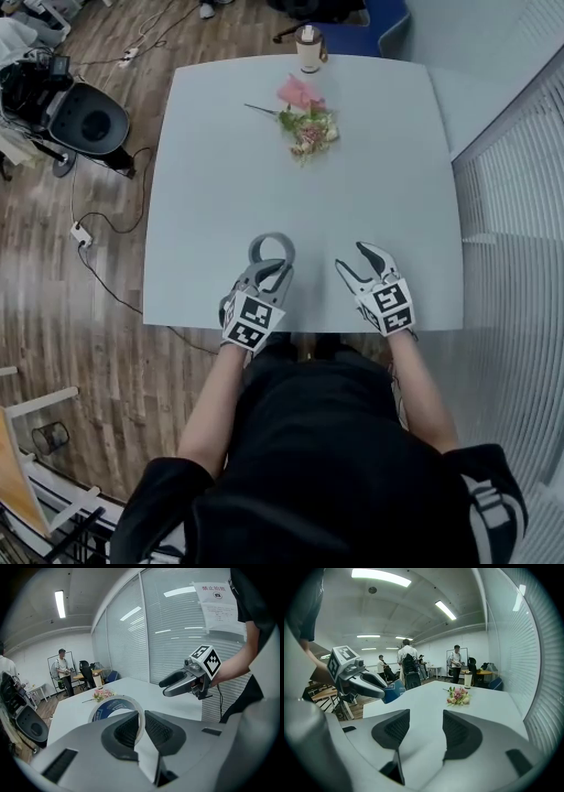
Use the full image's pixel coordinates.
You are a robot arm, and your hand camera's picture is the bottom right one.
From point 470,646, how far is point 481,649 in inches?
22.29

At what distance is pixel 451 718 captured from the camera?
76 mm

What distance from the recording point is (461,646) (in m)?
3.077

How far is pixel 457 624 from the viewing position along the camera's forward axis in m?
2.833

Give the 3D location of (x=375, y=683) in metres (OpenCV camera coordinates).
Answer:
(-0.154, 0.015, 0.180)

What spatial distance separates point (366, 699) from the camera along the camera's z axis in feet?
7.022

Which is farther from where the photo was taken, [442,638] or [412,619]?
[442,638]

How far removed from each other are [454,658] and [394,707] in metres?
2.411

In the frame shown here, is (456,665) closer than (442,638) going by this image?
Yes

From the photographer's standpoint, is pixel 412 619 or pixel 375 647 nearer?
pixel 412 619

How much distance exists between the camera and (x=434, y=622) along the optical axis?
3.284 metres

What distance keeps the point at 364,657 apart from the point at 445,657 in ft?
21.769

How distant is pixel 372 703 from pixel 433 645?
4.820 m

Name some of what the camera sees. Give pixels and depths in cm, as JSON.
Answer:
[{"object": "blue roll", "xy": [393, 691], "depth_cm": 17.3}]

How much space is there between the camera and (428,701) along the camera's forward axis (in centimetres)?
49.9

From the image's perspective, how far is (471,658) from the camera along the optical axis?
4.294ft

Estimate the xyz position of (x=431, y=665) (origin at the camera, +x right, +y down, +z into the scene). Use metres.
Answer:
(0.509, -1.007, 4.864)

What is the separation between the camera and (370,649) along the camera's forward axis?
15.448 ft
